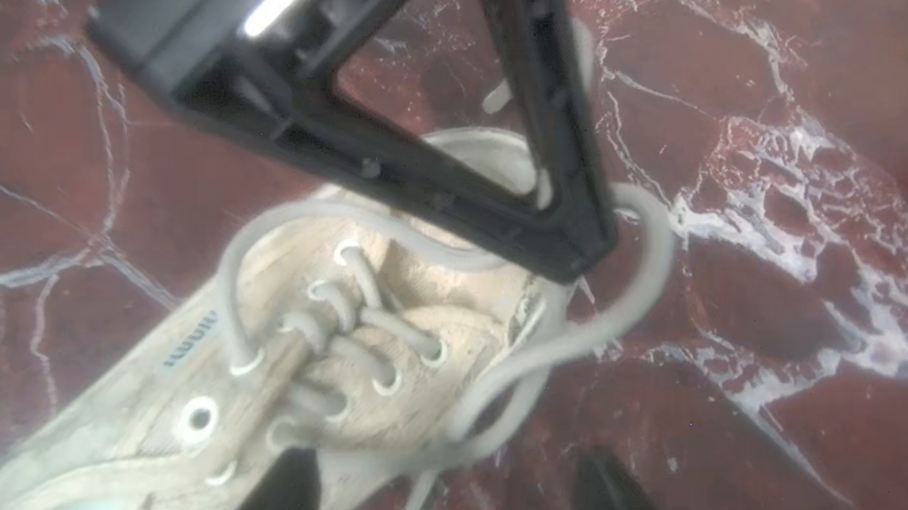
1. If I poke the left side of the marble at (847, 405), as seen in the image, does it move closer to the shoe at (355, 335)?
No
2. Which direction, right or left as seen in the image, should the marble at (847, 405) be nudged to get it farther from the shoe at (355, 335)?
Right
